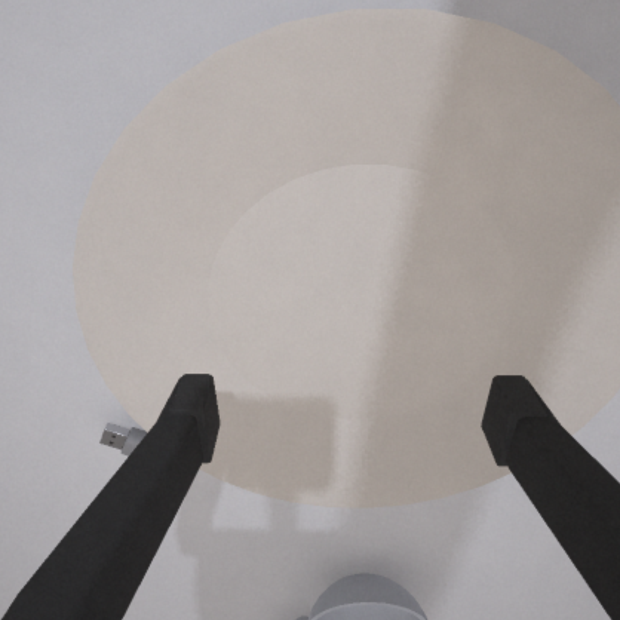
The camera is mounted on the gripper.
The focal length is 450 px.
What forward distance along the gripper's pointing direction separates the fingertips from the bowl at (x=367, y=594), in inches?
1.5in more.
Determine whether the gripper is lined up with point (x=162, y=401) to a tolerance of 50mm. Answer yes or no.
No.
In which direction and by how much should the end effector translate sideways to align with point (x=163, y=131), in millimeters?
For point (x=163, y=131): 60mm to the left.
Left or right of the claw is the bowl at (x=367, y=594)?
The answer is right.
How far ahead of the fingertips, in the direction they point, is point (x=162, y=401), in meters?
Point (x=162, y=401) is 0.043m ahead.
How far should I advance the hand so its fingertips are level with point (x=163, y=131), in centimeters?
About 4.0cm, forward only.
